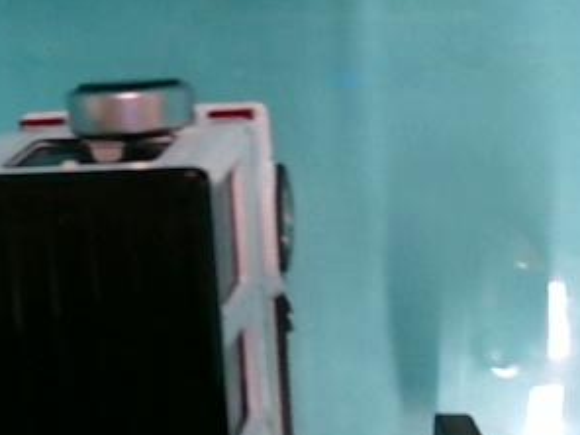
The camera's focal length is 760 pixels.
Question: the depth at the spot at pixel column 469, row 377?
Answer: 0.165 m

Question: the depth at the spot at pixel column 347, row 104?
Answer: 0.154 m

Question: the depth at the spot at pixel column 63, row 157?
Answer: 0.109 m

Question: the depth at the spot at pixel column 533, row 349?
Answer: 0.163 m

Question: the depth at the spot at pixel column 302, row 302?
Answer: 0.164 m

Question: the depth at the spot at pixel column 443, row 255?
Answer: 0.160 m

